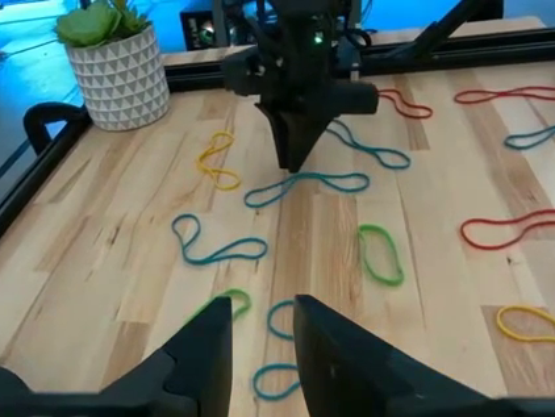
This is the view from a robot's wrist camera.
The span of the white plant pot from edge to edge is 5 inches.
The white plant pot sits 23 inches from the camera.
